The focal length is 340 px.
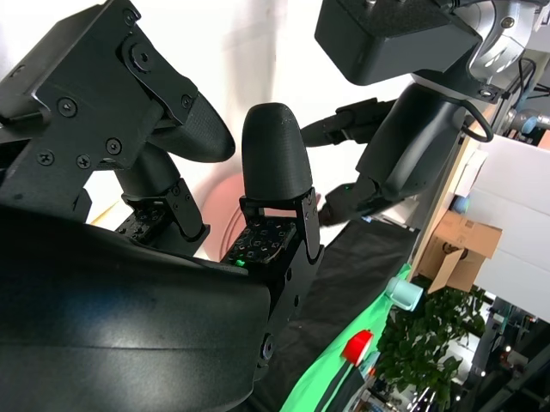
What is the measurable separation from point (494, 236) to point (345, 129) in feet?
6.69

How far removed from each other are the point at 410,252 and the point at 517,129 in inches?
73.61

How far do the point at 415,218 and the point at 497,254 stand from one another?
69.0cm

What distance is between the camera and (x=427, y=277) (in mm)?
2166

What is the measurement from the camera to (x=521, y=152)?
1.86 meters

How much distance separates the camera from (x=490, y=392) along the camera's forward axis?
5505mm

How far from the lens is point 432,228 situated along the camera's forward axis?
1.94m

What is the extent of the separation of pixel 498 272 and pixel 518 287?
6.14 inches

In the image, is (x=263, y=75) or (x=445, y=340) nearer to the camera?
(x=263, y=75)

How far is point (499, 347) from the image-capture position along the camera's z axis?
5.40 m

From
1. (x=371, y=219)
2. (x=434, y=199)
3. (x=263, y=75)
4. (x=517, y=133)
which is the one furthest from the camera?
(x=517, y=133)

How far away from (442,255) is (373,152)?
1.98 metres

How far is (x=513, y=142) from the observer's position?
186.4 centimetres

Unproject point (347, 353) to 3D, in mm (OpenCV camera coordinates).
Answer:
(185, 380, 886)

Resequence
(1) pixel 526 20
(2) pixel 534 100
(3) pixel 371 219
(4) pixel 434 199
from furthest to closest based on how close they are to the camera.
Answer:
(2) pixel 534 100 → (4) pixel 434 199 → (3) pixel 371 219 → (1) pixel 526 20

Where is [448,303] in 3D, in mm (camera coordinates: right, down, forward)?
(2008, 1117, 3951)

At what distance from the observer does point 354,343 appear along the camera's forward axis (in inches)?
34.90

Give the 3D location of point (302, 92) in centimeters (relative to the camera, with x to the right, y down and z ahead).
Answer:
(3.0, -13.8, 40.2)

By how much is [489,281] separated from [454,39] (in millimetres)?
2620

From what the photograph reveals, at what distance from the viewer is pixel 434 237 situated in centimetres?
197.9

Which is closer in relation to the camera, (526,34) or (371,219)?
(526,34)

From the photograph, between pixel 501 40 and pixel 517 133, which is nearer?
pixel 501 40

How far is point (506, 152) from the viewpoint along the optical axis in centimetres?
189.9
